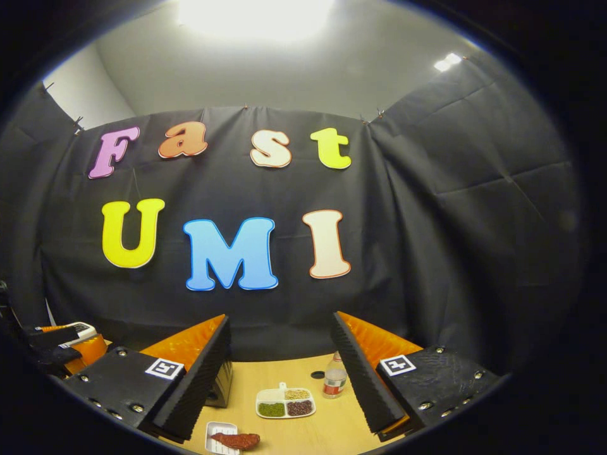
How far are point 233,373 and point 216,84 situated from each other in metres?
2.483

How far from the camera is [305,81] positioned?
1539 millimetres

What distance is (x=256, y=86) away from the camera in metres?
1.527

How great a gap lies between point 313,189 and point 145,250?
715 mm

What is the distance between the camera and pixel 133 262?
54.3cm

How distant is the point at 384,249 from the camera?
793 millimetres

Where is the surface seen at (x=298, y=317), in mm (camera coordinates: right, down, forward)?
(-9, 366, 661)

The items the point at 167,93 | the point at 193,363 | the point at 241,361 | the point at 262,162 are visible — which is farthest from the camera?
the point at 167,93

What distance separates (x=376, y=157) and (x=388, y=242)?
48.4cm

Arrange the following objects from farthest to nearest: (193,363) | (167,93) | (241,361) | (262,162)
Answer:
(167,93), (262,162), (241,361), (193,363)

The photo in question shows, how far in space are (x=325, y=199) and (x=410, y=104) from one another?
73.2 cm

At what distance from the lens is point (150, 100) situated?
1.303 metres

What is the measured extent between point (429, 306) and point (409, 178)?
0.600 m

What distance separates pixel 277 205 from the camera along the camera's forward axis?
2.497 feet

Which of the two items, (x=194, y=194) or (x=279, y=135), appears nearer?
(x=194, y=194)

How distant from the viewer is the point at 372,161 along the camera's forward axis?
3.023ft

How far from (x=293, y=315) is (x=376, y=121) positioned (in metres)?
1.206

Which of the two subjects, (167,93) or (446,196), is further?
(167,93)

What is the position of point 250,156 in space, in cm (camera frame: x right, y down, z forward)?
(-21.4, -34.3, 78.4)

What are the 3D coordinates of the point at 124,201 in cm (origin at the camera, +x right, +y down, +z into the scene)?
(-71.0, -12.9, 57.2)

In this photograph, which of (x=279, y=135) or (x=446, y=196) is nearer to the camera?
(x=446, y=196)

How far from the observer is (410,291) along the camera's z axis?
706 millimetres

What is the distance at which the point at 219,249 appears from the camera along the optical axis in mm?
669
